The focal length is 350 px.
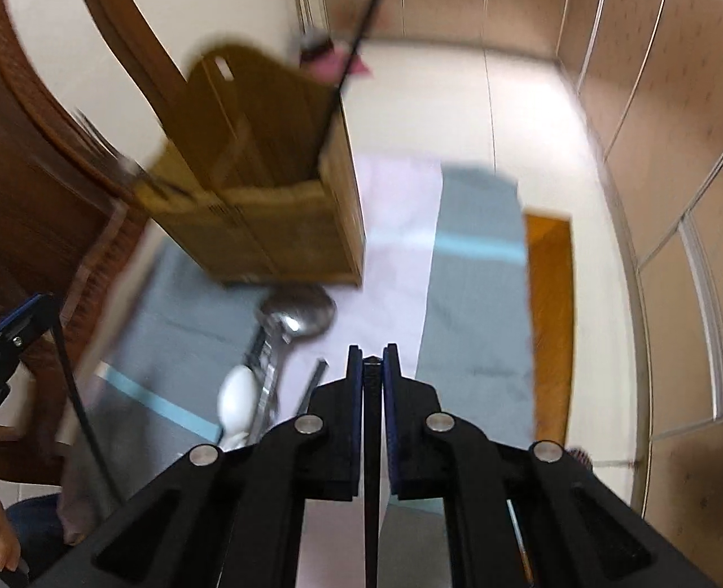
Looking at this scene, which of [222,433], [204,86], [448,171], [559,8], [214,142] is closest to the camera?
[204,86]

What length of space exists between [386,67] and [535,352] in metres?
1.421

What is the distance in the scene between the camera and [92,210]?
0.227 m

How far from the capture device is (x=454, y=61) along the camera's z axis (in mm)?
1245

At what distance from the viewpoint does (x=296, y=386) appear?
267 mm

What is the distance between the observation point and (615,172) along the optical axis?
76.4 cm

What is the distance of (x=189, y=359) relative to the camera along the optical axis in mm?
290

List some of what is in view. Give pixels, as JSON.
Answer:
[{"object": "thin black chopstick", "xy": [371, 523]}]

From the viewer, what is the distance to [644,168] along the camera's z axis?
604mm

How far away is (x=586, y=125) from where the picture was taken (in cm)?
95.1

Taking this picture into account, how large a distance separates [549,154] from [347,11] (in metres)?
1.189

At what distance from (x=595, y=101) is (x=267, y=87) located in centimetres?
119.0

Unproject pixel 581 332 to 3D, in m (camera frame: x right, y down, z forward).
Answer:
(0.492, 0.095, 0.671)

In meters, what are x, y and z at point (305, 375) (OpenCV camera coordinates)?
(-0.045, 0.065, 0.270)

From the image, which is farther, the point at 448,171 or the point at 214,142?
the point at 448,171

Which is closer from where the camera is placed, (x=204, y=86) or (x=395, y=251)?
(x=204, y=86)

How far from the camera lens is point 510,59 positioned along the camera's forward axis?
1236mm

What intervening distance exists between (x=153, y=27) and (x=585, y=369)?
4.044ft
